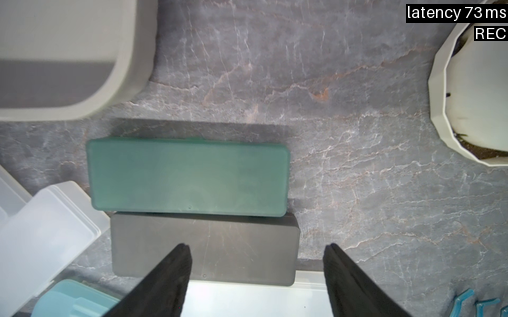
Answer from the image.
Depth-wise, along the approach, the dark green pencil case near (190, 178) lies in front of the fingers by 8 cm.
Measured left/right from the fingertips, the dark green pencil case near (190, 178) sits 6 cm left.
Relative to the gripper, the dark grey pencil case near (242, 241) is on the left.
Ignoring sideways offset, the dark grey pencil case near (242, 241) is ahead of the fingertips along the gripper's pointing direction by 6 cm.
